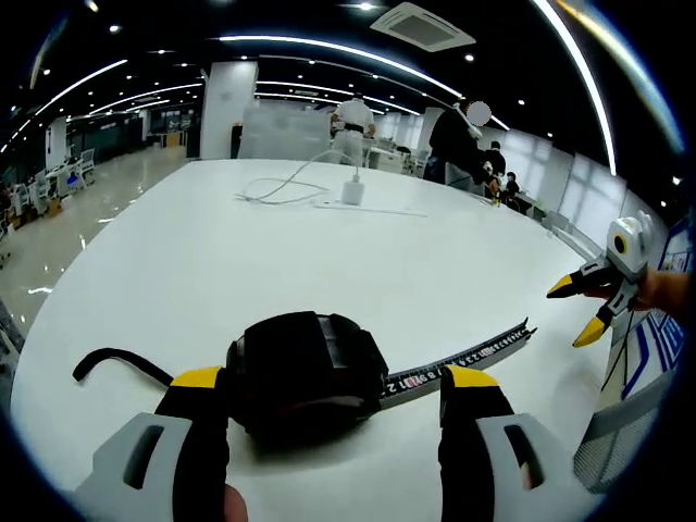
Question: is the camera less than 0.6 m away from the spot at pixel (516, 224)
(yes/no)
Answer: No.

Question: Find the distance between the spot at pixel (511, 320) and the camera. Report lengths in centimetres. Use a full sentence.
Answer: The spot at pixel (511, 320) has a depth from the camera of 26.0 cm.

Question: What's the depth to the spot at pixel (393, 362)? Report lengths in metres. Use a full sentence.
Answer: The camera sees the spot at pixel (393, 362) at a depth of 0.185 m.

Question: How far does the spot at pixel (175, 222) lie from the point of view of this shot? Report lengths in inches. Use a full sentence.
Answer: Seen from the camera, the spot at pixel (175, 222) lies at a depth of 12.4 in.

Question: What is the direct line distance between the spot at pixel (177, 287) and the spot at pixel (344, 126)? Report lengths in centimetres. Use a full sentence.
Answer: As the crow flies, the spot at pixel (177, 287) to the spot at pixel (344, 126) is 273.8 cm.

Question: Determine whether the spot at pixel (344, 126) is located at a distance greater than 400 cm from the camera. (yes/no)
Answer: No.

